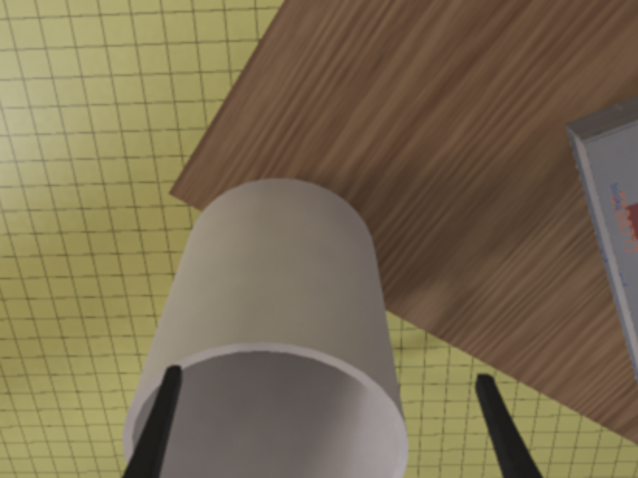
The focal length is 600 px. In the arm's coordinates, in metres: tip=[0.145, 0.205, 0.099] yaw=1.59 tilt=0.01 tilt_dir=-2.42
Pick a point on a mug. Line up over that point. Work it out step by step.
Mug: at (272, 410)
Going straight down, the gripper lands at: (321, 179)
Gap right in the image ≈ -0.019 m
Gap up in the image ≈ -0.088 m
Image right, in the arm's axes = (cos(yaw), sin(yaw)) = (cos(1.59), sin(1.59)) = (-0.019, 1.000)
Image up, in the arm's axes = (-sin(yaw), cos(yaw)) = (-1.000, -0.019)
Move = gap right * image right + gap up * image up = -0.019 * (-0.019, 1.000) + (-0.088) * (-1.000, -0.019) = (0.088, -0.017) m
New position = tip + move = (0.145, 0.205) + (0.088, -0.017) = (0.233, 0.188) m
Length of the move = sqrt(0.088^2 + (-0.017)^2) = 0.090 m
Lined up before moving (within 0.02 m)? 0.090 >= 0.02, so no
